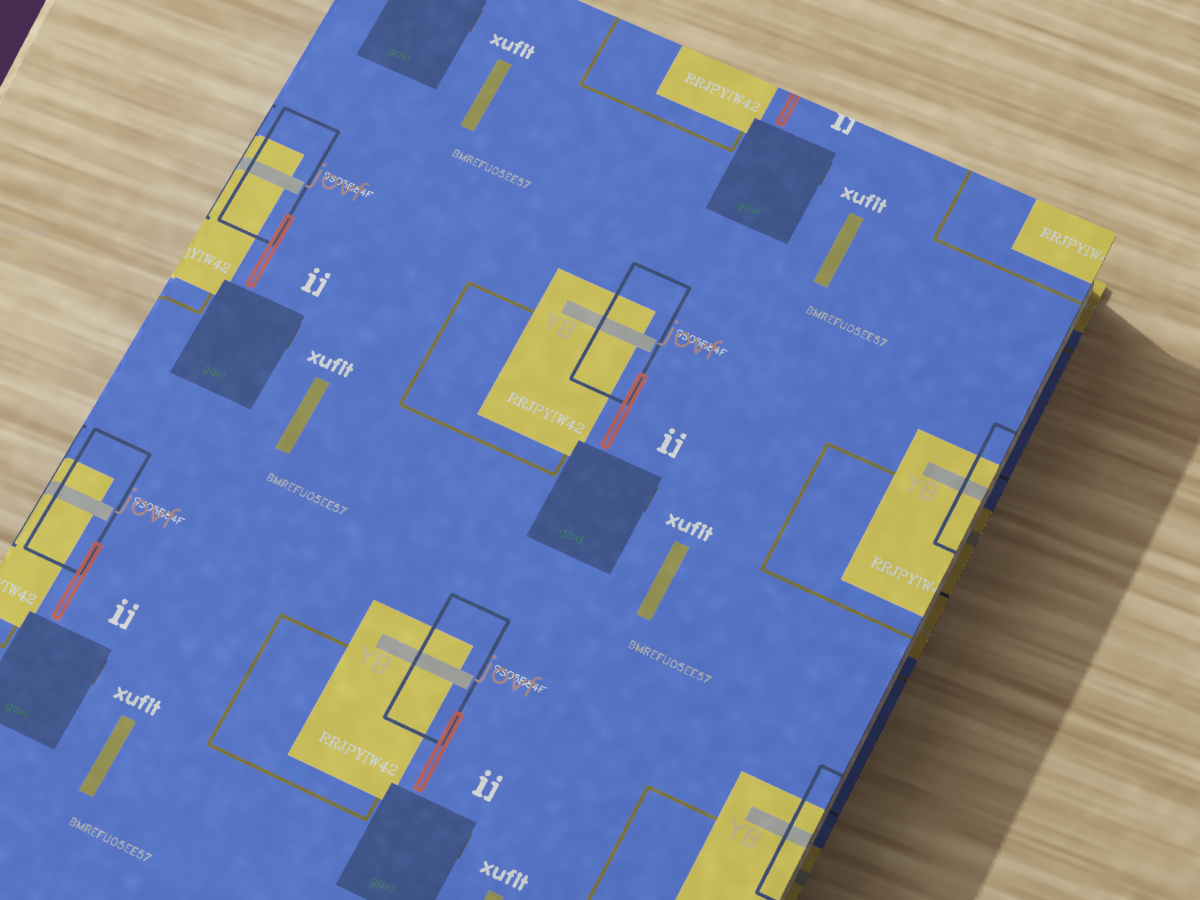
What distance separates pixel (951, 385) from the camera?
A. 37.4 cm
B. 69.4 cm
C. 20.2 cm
B.

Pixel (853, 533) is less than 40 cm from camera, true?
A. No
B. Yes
A.

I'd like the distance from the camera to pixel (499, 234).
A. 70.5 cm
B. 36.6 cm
A.

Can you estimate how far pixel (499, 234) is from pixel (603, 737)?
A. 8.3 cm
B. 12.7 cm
A.

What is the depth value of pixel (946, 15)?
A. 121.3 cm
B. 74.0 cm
B.

